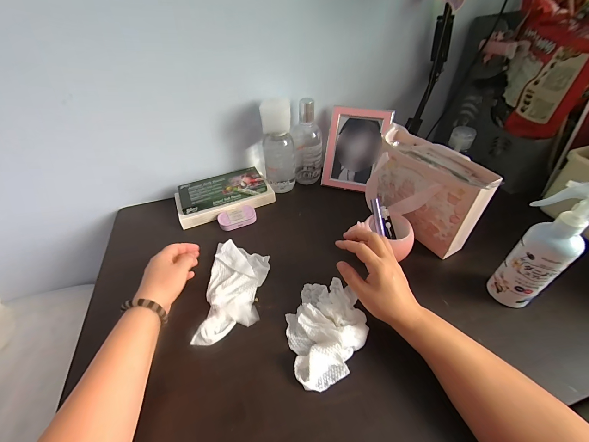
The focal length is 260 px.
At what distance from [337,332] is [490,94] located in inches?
24.45

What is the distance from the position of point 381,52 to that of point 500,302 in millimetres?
546

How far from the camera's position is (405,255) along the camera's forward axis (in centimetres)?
44.5

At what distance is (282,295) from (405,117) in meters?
0.526

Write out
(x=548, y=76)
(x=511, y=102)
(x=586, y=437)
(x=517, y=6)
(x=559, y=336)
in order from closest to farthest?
(x=586, y=437) → (x=559, y=336) → (x=548, y=76) → (x=511, y=102) → (x=517, y=6)

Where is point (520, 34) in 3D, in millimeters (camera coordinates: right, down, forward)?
(447, -369, 513)

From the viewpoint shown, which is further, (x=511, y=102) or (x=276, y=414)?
(x=511, y=102)

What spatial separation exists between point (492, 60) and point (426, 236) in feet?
1.384

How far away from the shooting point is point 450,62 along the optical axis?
67.1 centimetres

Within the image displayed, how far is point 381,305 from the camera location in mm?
334

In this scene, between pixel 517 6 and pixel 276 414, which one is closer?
pixel 276 414

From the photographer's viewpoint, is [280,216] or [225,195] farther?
[280,216]

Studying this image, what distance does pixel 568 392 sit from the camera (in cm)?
32.5

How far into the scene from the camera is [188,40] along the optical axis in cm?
63.9

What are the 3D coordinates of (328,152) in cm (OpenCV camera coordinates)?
(8.2, -16.4, 62.4)

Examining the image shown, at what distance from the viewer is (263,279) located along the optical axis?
0.455m

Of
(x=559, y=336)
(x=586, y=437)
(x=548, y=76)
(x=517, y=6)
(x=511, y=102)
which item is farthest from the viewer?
(x=517, y=6)

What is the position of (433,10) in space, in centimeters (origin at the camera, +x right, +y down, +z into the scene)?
(29.3, -44.4, 54.8)

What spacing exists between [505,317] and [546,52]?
46.1 centimetres

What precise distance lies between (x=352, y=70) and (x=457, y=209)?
1.300 ft

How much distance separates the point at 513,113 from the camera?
542 millimetres

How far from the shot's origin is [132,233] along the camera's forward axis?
535mm

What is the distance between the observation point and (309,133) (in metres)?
0.598
